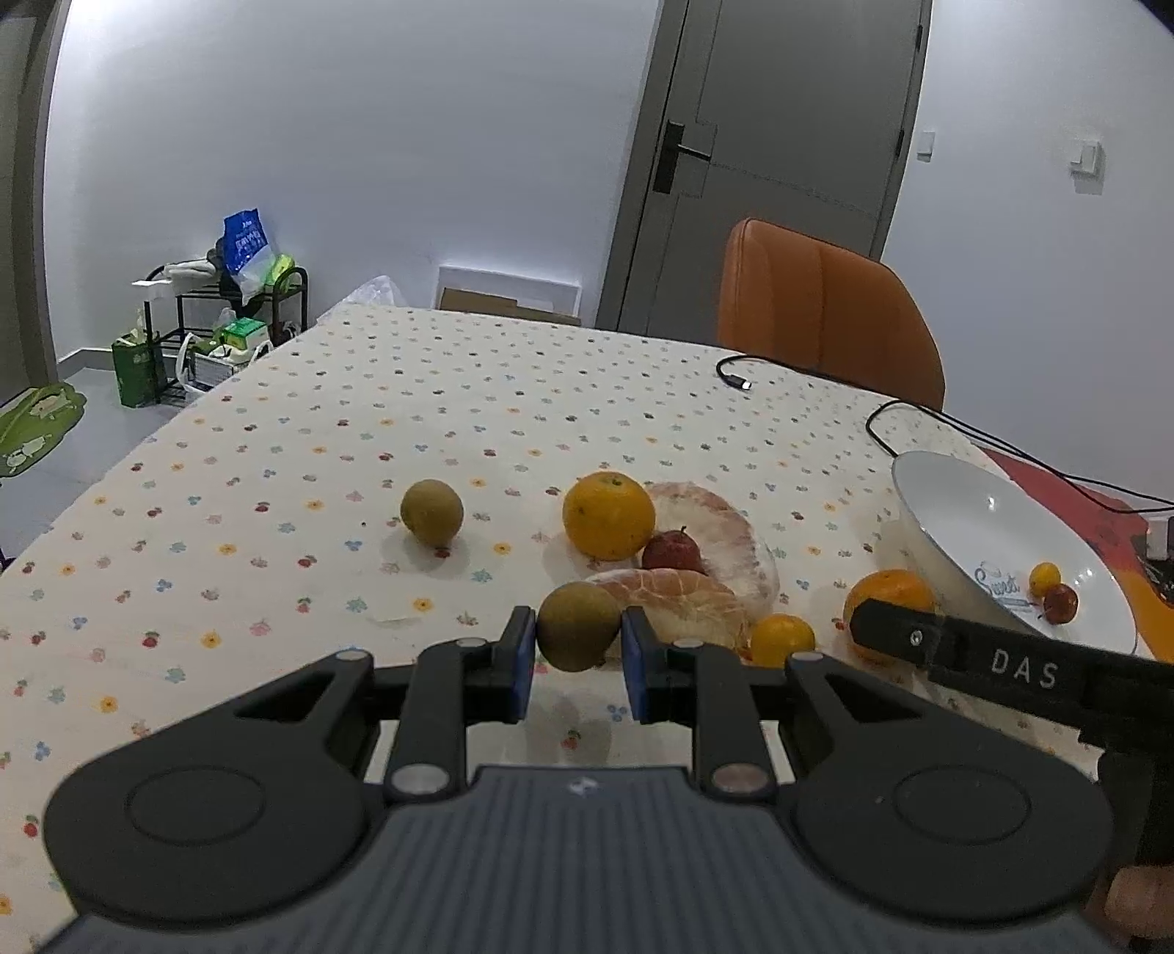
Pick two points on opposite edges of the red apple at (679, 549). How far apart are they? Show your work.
Physical size ≈ 2.4 cm
Edge pixels: (644, 546), (700, 551)
Apparent size = sqrt((700 - 644)^2 + (551 - 546)^2) = 56 px
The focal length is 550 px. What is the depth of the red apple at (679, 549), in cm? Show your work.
Depth = focal length * physical size / apparent size = 550 * 2.4 / 56 = 23.6 cm
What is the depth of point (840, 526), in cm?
29.3
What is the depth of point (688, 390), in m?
0.430
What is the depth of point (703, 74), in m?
1.259
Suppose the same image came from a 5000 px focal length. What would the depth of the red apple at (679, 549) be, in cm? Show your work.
Depth = focal length * physical size / apparent size = 5000 * 2.4 / 56 = 214.3 cm
